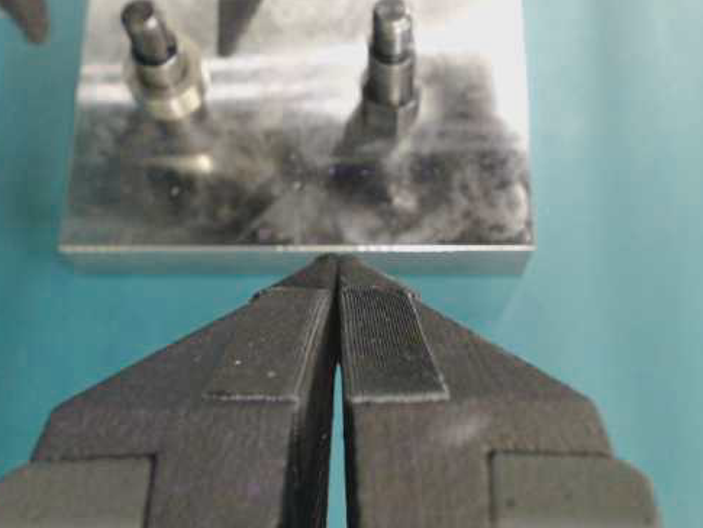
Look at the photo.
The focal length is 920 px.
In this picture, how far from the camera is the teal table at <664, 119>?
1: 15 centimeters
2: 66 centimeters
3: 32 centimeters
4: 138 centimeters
3
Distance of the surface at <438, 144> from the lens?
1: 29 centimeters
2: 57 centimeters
1
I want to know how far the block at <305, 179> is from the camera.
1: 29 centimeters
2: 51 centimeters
1
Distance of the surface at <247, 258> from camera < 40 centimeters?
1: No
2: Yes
2
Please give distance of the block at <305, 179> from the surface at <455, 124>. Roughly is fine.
5 centimeters.
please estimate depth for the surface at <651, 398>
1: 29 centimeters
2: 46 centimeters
1
